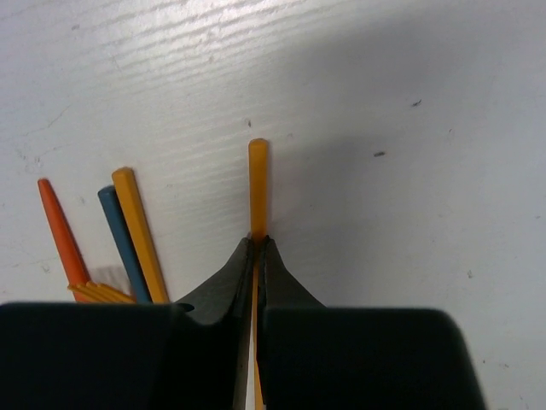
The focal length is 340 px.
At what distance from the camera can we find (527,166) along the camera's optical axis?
0.13 meters

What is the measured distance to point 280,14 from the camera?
0.365 ft

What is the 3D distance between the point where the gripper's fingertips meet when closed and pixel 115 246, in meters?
0.07

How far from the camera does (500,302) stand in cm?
15.7

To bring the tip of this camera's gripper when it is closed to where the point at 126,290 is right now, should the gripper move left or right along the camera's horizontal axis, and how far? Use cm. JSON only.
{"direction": "left", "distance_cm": 6.7}

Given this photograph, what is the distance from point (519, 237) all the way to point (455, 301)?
0.133ft

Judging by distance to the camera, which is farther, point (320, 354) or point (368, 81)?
point (368, 81)

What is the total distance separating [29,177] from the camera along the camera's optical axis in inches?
5.59

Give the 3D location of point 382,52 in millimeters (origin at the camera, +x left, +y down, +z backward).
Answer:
(-38, -54, -115)

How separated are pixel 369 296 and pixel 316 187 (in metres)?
0.06

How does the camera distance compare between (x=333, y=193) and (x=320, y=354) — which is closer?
(x=320, y=354)

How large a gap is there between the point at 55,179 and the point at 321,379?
15.1 cm

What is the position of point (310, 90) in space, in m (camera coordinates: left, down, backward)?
(-0.014, -0.043, -0.121)

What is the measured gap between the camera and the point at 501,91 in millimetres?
118

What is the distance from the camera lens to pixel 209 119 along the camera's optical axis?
127mm

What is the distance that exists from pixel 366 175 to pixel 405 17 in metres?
0.06

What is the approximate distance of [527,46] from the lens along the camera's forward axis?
111mm

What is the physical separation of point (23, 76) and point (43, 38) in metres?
0.02

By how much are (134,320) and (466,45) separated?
13.1cm

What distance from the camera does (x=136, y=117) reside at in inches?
5.06

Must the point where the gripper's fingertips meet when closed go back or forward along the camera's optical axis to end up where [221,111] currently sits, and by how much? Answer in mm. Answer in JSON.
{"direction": "back", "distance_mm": 24}

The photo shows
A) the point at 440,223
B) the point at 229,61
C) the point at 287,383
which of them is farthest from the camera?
the point at 440,223

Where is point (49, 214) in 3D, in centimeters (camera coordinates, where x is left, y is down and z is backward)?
(9.9, 0.2, -14.6)

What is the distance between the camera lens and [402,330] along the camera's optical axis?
0.106 ft

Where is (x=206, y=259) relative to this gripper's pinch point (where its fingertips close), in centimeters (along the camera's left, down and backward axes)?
(2.5, 0.6, -0.6)

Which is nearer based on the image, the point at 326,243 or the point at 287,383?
the point at 287,383

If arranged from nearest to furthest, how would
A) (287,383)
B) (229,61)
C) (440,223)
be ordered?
(287,383)
(229,61)
(440,223)
